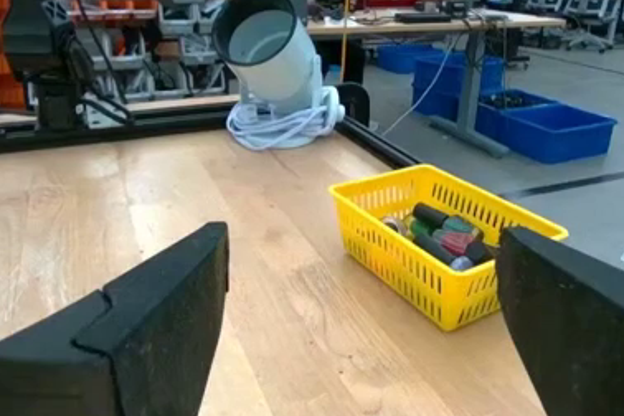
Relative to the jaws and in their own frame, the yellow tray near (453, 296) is 83 millimeters right, 151 millimeters down and 193 millimeters forward.
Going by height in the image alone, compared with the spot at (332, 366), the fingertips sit higher.
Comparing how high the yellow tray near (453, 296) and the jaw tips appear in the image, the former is lower.
